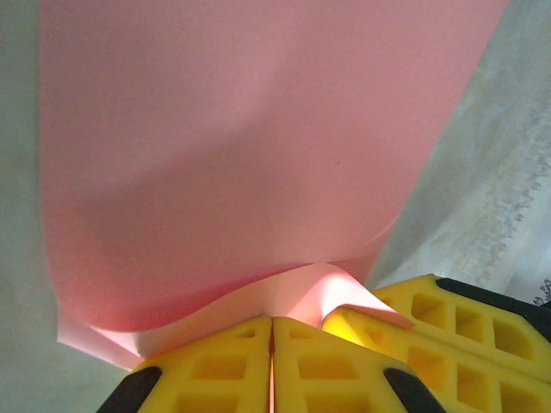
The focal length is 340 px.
Is the separation between the spot at [490, 164] and the camera under 14 in? True or false?
True.
Tell me how far into the scene the spot at [359, 313] sits, measured from the camera. Reply in plain English.
The camera is separated from the spot at [359, 313] by 4.1 in.
Between the spot at [200, 181] and the spot at [498, 316], which is further from where the shot was taken? Reply in plain English.
Of the pair the spot at [498, 316] and the spot at [200, 181], the one farther out is the spot at [498, 316].
